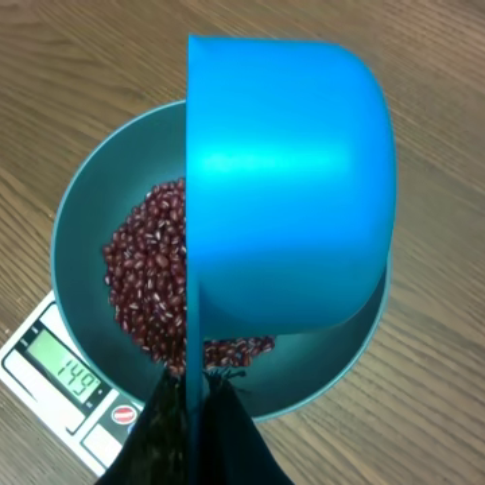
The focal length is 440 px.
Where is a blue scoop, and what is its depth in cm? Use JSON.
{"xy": [293, 155], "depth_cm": 8.5}
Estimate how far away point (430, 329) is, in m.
0.307
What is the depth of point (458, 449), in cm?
28.5
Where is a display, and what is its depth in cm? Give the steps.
Pixel: (62, 364)
Endpoints: (35, 339), (91, 392)
Span in pixels = √((91 − 35)² + (392 − 339)²) = 77 px
True span ≈ 5.1 cm
Distance = focal length × true span ÷ span in pixels = 440 × 5.1 ÷ 77 = 29.1 cm
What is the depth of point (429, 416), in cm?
29.1
